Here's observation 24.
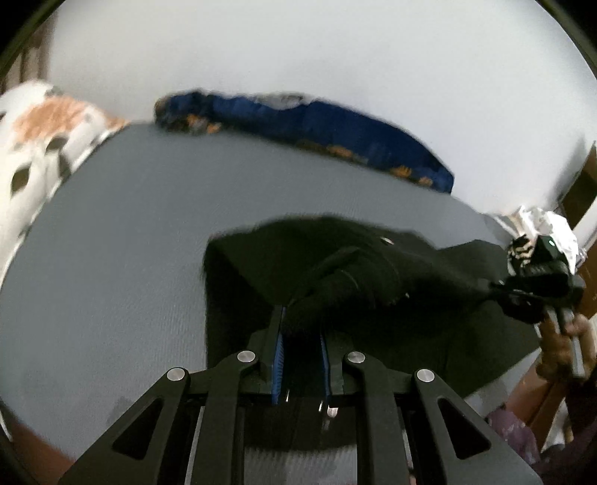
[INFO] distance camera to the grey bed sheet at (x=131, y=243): 200 millimetres
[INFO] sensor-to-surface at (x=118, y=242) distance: 194 millimetres
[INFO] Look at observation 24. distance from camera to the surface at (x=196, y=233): 237 millimetres
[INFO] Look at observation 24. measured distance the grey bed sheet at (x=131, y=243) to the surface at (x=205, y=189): 130 millimetres
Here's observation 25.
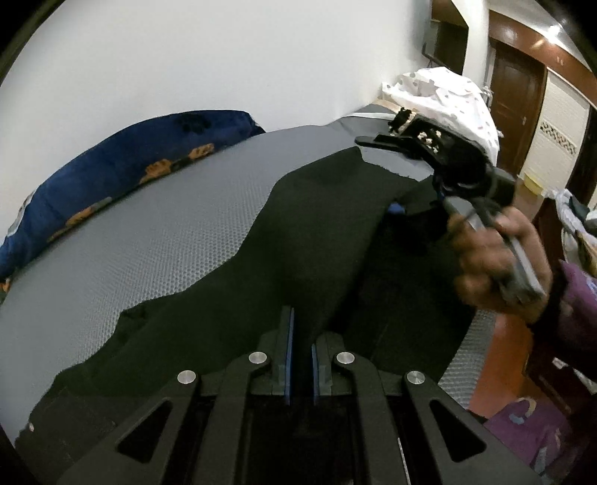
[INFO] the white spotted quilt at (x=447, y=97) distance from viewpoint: 726 millimetres
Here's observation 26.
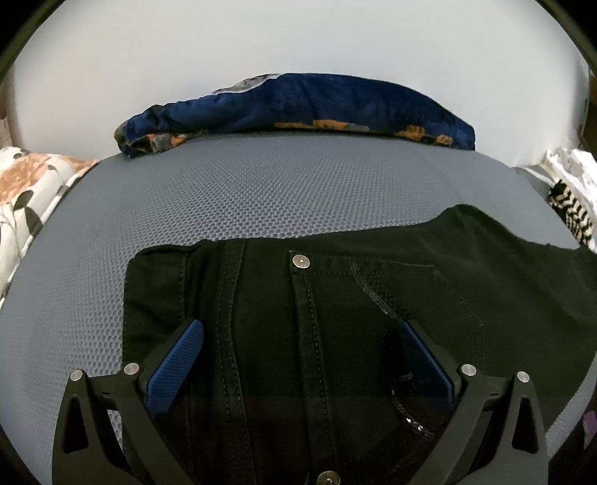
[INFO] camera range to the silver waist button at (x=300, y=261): 131 millimetres
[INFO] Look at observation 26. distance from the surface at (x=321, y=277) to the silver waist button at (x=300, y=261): 15 millimetres
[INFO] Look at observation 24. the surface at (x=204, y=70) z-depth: 379 millimetres
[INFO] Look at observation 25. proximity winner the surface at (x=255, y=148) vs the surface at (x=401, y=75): the surface at (x=255, y=148)
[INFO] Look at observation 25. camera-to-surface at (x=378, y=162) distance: 448 millimetres
